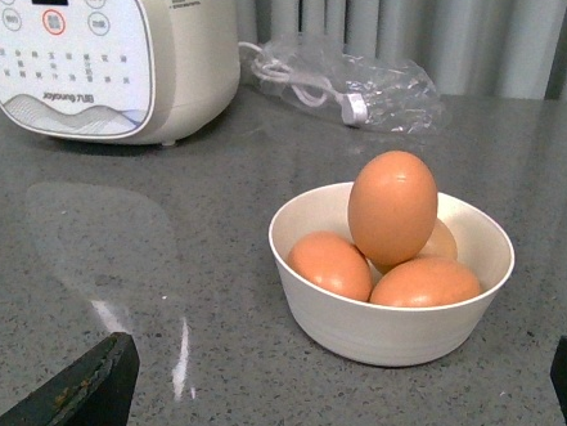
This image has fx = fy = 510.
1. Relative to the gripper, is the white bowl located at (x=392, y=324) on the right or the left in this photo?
Right.
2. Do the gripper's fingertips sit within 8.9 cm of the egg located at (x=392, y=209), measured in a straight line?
No.
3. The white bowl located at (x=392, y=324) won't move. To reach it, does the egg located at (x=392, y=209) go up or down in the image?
Down.
